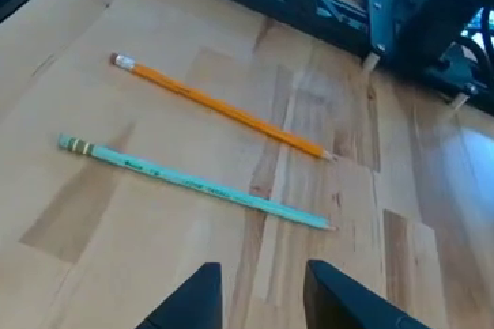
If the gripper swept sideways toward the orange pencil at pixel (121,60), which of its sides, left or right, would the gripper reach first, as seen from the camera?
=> Right.
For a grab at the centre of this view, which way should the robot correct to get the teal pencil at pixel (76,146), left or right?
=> Left.
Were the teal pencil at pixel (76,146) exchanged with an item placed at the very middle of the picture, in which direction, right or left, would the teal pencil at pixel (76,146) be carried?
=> Right.
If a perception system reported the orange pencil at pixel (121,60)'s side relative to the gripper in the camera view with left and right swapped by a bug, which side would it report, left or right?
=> Right.
